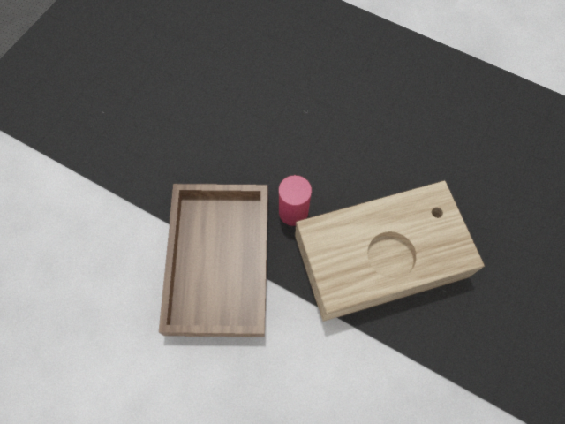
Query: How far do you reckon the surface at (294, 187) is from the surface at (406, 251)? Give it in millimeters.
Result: 75
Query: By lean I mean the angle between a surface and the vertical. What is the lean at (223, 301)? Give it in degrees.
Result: 90
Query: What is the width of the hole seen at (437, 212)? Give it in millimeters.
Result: 7
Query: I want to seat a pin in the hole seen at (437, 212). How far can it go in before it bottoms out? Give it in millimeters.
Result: 12
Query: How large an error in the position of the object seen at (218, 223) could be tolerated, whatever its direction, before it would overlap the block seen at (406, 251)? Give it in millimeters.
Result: 18
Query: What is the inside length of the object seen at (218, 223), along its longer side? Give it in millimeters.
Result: 83
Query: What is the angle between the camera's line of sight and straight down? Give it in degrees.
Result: 22
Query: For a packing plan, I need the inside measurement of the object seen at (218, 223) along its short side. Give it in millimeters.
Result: 51
